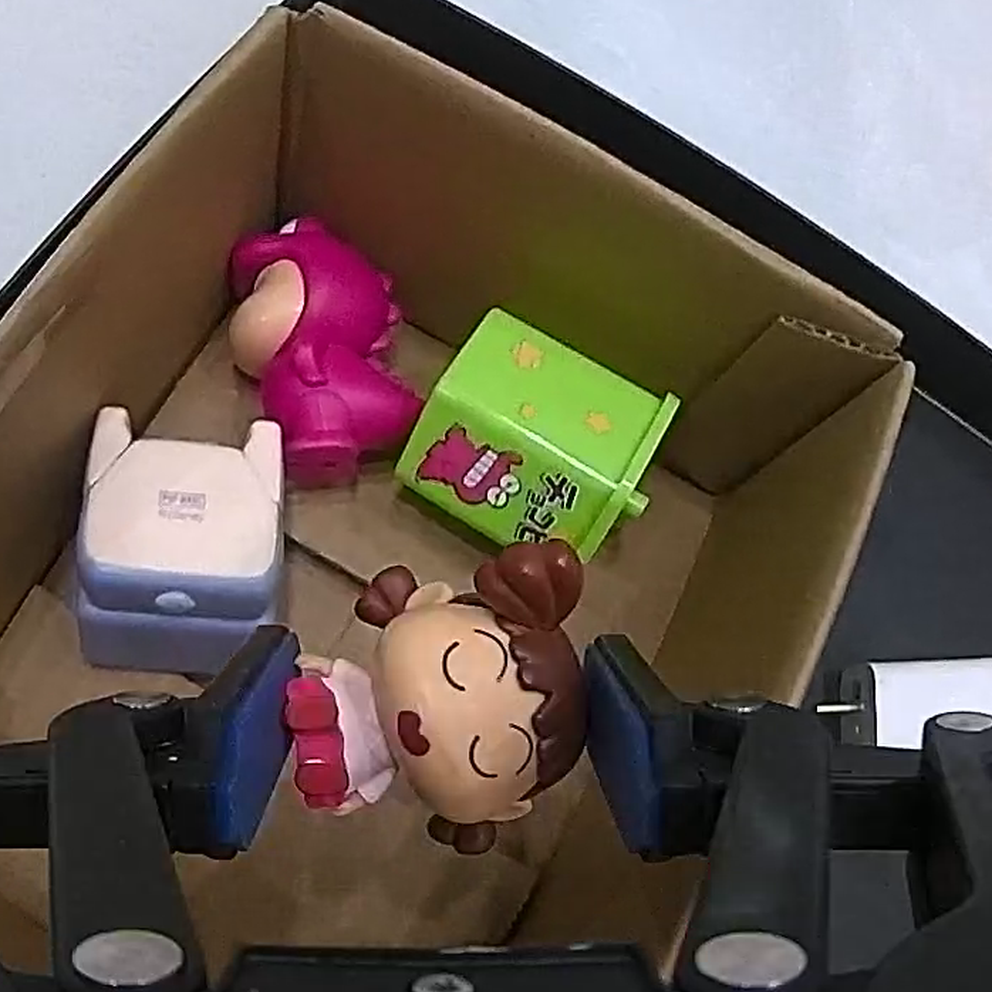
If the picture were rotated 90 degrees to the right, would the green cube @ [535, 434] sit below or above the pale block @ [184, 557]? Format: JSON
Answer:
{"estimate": "below"}
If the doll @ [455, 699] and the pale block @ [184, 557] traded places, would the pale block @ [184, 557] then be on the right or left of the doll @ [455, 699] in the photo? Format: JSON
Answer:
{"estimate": "right"}
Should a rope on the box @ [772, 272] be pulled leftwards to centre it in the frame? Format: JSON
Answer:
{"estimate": "yes"}
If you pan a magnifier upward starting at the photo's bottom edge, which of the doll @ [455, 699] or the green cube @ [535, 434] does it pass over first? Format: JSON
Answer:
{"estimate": "the doll"}
